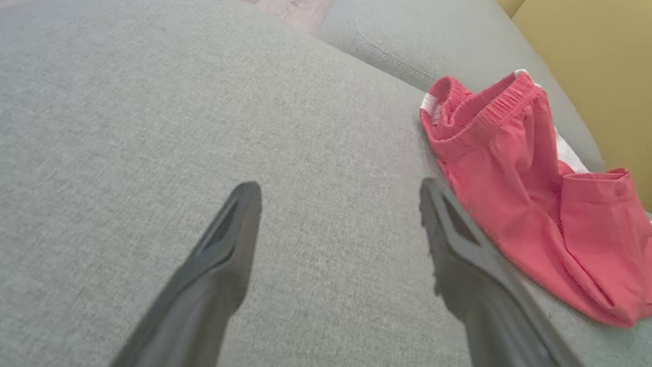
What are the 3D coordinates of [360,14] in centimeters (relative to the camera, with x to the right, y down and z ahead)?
(6.0, -29.5, 68.3)

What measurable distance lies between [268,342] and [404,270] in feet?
0.306

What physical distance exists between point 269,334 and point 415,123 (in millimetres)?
254

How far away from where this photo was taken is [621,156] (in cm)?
74.4

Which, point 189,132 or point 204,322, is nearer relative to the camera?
point 204,322

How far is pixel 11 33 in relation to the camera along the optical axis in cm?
26.1

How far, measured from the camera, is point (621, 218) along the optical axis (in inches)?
11.65

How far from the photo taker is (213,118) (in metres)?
0.266

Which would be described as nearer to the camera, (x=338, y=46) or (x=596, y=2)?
(x=338, y=46)

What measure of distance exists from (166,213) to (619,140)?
868 mm

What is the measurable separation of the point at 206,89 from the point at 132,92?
0.050 metres

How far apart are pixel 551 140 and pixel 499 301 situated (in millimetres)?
262

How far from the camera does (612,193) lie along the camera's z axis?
11.54 inches

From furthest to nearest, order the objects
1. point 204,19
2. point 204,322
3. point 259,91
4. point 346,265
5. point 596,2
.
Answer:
point 596,2 → point 204,19 → point 259,91 → point 346,265 → point 204,322

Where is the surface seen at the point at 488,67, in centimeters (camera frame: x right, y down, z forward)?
(29.0, -20.8, 69.8)

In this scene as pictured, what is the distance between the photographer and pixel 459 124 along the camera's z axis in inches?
12.31

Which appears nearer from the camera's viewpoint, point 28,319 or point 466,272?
point 466,272

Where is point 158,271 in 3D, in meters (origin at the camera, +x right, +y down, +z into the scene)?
(-0.075, 0.039, 0.185)

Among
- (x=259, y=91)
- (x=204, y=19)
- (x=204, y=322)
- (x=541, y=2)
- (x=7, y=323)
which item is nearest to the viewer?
(x=204, y=322)

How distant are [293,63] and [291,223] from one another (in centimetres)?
19.2

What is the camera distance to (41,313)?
0.159m

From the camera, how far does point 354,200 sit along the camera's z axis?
26.3cm

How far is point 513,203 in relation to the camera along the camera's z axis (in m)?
0.272
